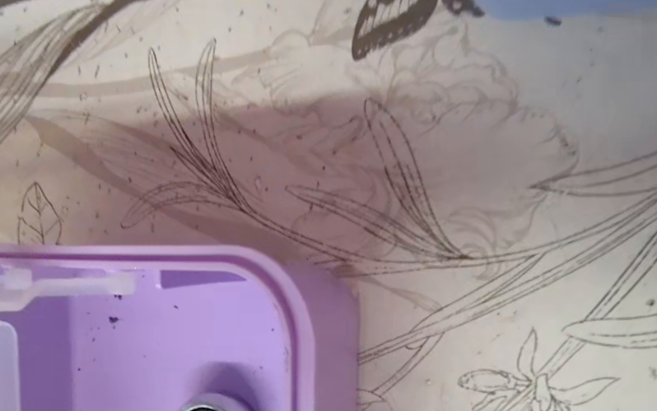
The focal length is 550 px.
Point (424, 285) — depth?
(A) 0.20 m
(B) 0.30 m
A
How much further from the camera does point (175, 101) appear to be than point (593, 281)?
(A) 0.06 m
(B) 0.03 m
A
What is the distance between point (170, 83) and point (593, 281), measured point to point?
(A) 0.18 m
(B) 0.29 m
A
